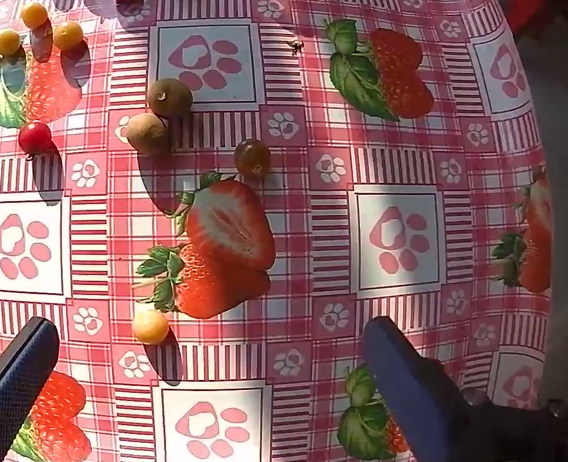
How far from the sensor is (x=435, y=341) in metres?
0.238

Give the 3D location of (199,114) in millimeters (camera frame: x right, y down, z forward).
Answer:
(-52, -74, 216)

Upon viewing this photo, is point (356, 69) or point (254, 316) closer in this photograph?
point (254, 316)

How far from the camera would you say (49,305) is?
19.2 centimetres

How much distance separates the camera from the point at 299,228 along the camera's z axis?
0.738 feet

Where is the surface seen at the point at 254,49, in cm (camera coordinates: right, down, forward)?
(-1.6, -12.4, 22.5)

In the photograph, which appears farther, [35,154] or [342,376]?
[342,376]

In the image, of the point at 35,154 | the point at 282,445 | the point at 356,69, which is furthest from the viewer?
the point at 356,69

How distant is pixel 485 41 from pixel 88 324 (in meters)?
0.367

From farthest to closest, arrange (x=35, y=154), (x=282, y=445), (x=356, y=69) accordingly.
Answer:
(x=356, y=69), (x=282, y=445), (x=35, y=154)

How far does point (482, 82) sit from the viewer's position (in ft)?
0.802

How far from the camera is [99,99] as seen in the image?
0.203 meters

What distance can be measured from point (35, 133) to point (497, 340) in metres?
0.361

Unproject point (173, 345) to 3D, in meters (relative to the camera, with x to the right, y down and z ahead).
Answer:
(-0.066, 0.071, 0.207)

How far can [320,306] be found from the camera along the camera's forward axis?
0.226 m

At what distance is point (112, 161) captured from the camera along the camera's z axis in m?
0.203

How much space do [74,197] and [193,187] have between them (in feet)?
0.252

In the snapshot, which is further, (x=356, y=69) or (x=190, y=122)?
(x=356, y=69)

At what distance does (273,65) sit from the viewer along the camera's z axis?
0.226m

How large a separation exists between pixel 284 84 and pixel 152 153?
0.099m

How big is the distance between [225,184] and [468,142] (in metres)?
0.187

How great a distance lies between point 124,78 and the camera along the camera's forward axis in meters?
0.206

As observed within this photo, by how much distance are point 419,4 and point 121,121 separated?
0.860ft
